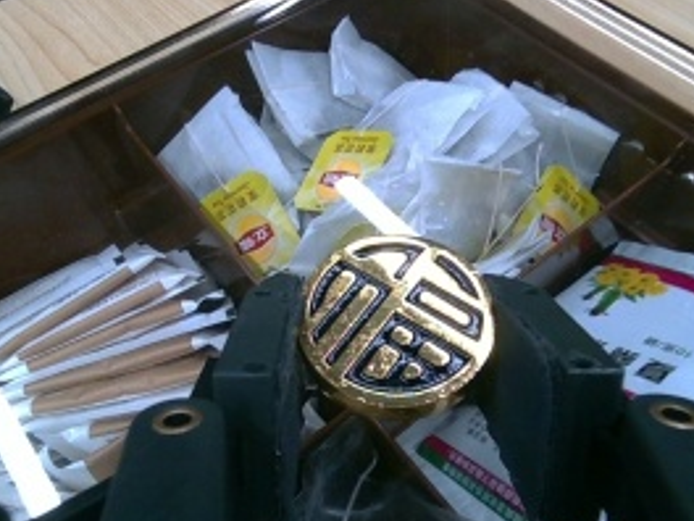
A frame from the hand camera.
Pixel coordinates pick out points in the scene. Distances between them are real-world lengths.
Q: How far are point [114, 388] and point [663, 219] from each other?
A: ~17.0 cm
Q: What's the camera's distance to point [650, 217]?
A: ~18.6 cm
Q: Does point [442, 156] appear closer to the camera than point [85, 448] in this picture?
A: No
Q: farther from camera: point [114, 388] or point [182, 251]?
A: Point [182, 251]
